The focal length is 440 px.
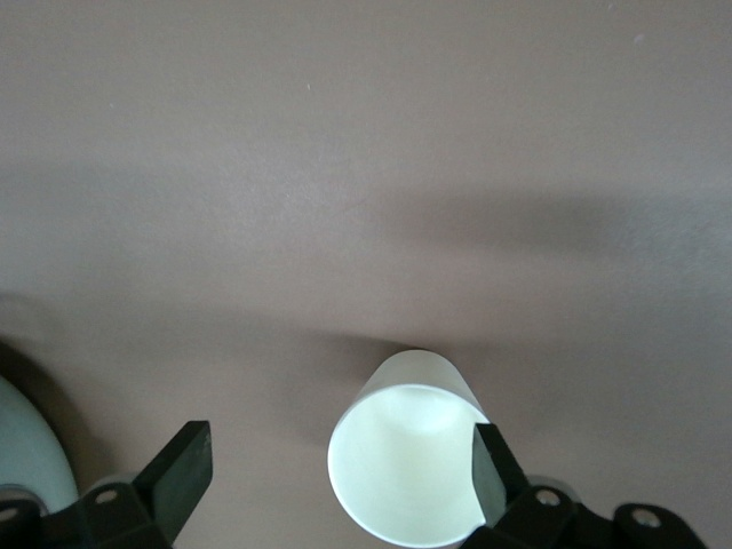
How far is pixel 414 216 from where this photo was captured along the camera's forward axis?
25.6 centimetres

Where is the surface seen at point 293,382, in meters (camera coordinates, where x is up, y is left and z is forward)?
(-0.065, 0.048, 0.280)

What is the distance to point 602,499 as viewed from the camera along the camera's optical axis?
0.879 feet

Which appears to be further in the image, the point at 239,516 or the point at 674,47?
the point at 239,516

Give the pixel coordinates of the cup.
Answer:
[406, 462]

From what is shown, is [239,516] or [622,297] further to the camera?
[239,516]

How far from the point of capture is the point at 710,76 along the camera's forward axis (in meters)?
0.228

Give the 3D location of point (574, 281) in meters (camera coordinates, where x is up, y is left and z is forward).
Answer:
(-0.001, -0.117, 0.251)

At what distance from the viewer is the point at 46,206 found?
282 mm

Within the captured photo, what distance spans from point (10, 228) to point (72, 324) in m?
0.073

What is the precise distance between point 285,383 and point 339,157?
14.3 cm

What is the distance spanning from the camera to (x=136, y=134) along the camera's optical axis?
0.879 ft

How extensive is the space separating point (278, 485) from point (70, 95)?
0.916 ft

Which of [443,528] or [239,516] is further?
[239,516]

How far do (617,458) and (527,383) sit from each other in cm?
7.0

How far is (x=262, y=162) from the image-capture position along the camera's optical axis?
262mm

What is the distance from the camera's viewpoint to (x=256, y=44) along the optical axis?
252 millimetres

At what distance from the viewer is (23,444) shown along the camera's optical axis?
0.264 metres
